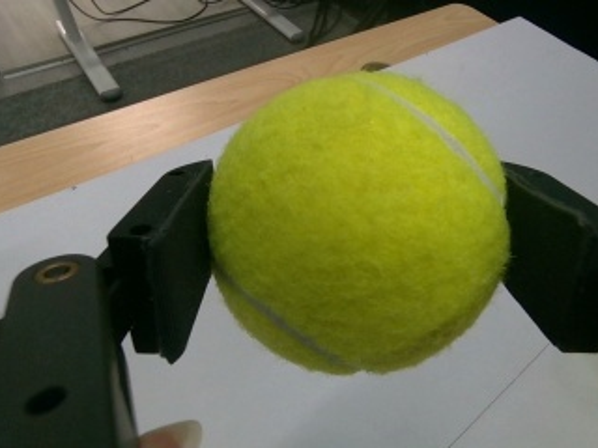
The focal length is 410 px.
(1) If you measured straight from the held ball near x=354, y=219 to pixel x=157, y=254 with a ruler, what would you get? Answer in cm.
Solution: roughly 3.7 cm
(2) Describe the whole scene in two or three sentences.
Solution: A black gripper holds a bright yellow-green tennis ball above a white surface with a wooden edge. In the background are a dark carpeted floor, pale metal legs and some loose dark cables. A fingertip is just visible at the bottom edge of the picture.
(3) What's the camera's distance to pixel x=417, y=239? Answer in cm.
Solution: roughly 7.5 cm
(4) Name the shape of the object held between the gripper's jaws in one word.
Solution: Sphere
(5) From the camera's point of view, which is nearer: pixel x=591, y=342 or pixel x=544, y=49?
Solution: pixel x=591, y=342
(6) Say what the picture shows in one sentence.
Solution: The picture shows a fuzzy yellow-green tennis ball gripped between two black jaws over a white surface.
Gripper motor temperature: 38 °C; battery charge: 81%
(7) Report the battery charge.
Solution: 81%
